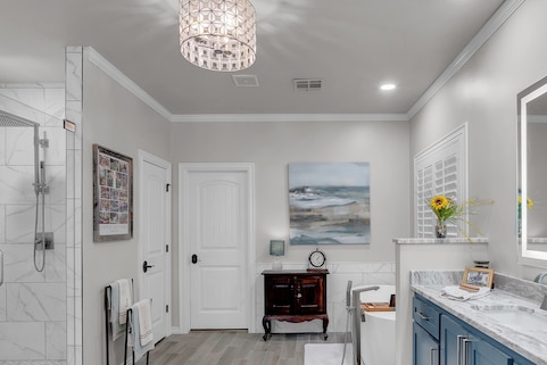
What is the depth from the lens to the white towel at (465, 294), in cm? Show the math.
Edge pixels: (441, 289), (488, 293)
Actual size across the view ~ 28.1 cm
Apparent size = sqrt((488 - 441)**2 + (293 - 289)**2) = 47 px
Focal length ~ 340 px
Depth = focal length * actual size / apparent size = 340 * 28.1 / 47 = 203.3 cm
